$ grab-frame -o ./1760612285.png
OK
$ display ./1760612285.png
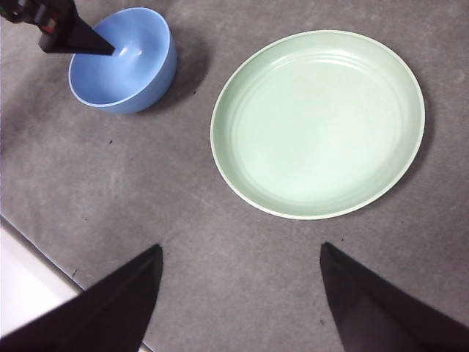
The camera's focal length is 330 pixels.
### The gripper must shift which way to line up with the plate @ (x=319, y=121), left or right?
Should be right.

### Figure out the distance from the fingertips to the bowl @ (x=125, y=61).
I'd put it at 15.5 inches.

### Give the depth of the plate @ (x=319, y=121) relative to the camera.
It's 13.4 inches away.

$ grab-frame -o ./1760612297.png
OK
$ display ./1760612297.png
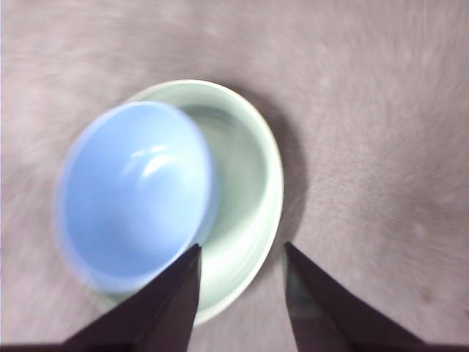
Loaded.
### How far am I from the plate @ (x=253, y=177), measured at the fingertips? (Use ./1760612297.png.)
The gap is 5.4 inches.

